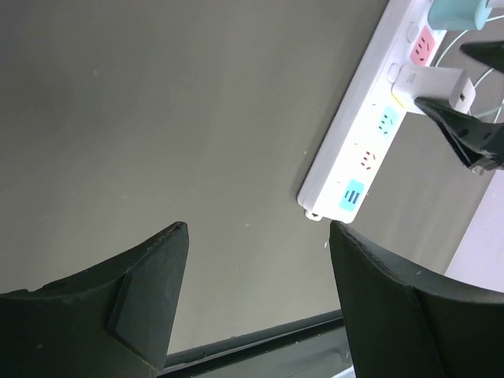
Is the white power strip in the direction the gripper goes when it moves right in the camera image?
yes
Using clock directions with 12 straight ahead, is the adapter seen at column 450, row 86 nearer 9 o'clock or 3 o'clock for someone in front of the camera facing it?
9 o'clock
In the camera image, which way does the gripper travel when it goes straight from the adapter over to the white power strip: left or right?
left
